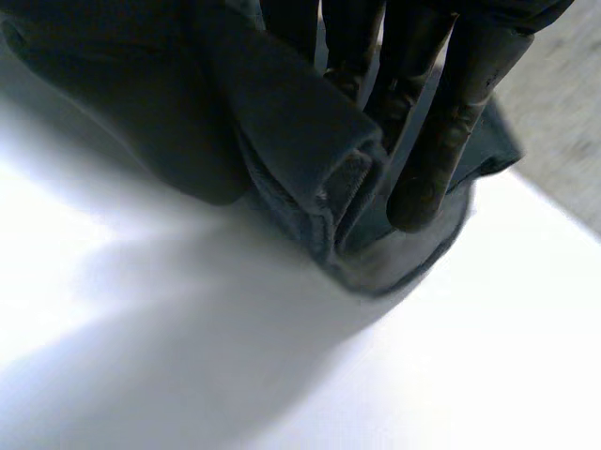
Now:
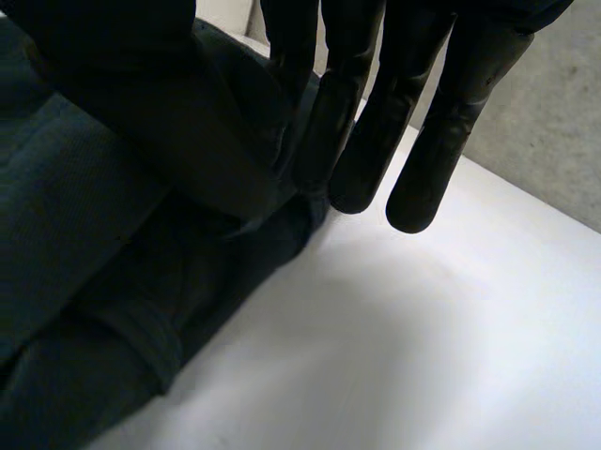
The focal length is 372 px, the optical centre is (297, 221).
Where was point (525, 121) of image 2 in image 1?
[505, 88]
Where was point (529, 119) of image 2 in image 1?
[509, 87]
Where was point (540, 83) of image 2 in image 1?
[526, 52]
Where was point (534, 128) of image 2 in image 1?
[513, 97]
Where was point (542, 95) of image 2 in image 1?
[525, 64]
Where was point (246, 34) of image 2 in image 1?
out of view
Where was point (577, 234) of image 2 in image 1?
[534, 201]
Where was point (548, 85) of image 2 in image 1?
[533, 55]
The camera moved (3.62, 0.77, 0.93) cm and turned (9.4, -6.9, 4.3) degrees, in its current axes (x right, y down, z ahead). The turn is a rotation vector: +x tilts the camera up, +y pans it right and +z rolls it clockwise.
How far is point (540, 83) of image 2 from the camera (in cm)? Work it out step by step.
In image 1: (526, 52)
Lens distortion: small
With the camera's turn undone = (526, 52) rotated by (-9.4, 6.9, -4.3) degrees = (563, 92)
Disparity in x = 563 − 540 = 23 px
Pixels from centre = 563 − 297 = 266 px
Depth = (focal length × move right − pixels from centre × move ahead) ÷ disparity = (372 × 3.62 − 266 × 0.93) ÷ 23 = (1346.64 − 247.38) ÷ 23 = 1099.26 ÷ 23 = 47.8 cm
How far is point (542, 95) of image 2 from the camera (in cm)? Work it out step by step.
In image 1: (525, 64)
Lens distortion: small
With the camera's turn undone = (525, 64) rotated by (-9.4, 6.9, -4.3) degrees = (565, 104)
Disparity in x = 565 − 542 = 23 px
Pixels from centre = 565 − 297 = 268 px
Depth = (focal length × move right − pixels from centre × move ahead) ÷ disparity = (372 × 3.62 − 268 × 0.93) ÷ 23 = (1346.64 − 249.24) ÷ 23 = 1097.4 ÷ 23 = 47.7 cm
